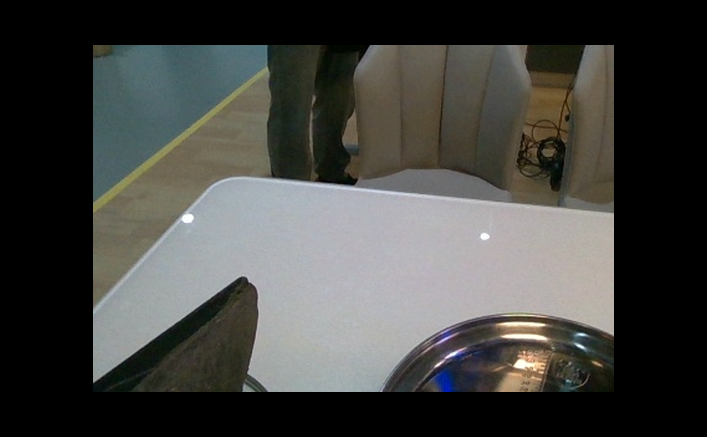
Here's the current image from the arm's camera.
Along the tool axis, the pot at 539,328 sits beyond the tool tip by 20.6 centimeters.
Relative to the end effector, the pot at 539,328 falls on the right.
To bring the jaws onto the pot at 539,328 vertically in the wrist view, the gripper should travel 21.3 centimeters down.
